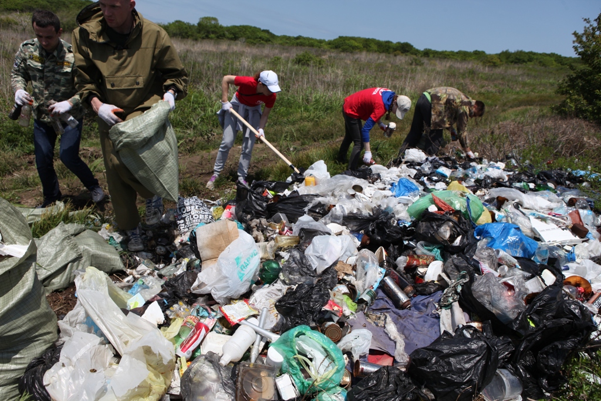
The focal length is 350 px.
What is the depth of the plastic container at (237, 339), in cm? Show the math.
Edge pixels: (258, 320), (221, 364)
Actual size ≈ 34.9 cm
Size in pixels = sqrt((258 - 221)^2 + (364 - 320)^2) = 57 px
Depth = focal length * actual size / size in pixels = 350 * 34.9 / 57 = 214.3 cm
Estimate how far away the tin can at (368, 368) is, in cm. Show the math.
Edge pixels: (355, 361), (381, 367)
Actual size ≈ 16.3 cm
Size in pixels = sqrt((381 - 355)^2 + (367 - 361)^2) = 27 px
Depth = focal length * actual size / size in pixels = 350 * 16.3 / 27 = 211.3 cm
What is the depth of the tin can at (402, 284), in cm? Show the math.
Edge pixels: (387, 268), (415, 295)
Actual size ≈ 30.8 cm
Size in pixels = sqrt((415 - 387)^2 + (295 - 268)^2) = 39 px
Depth = focal length * actual size / size in pixels = 350 * 30.8 / 39 = 276.4 cm
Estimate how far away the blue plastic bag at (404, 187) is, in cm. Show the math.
Edge pixels: (389, 188), (418, 188)
Actual size ≈ 36.1 cm
Size in pixels = 418 - 389 = 29 px
Depth = focal length * actual size / size in pixels = 350 * 36.1 / 29 = 435.7 cm
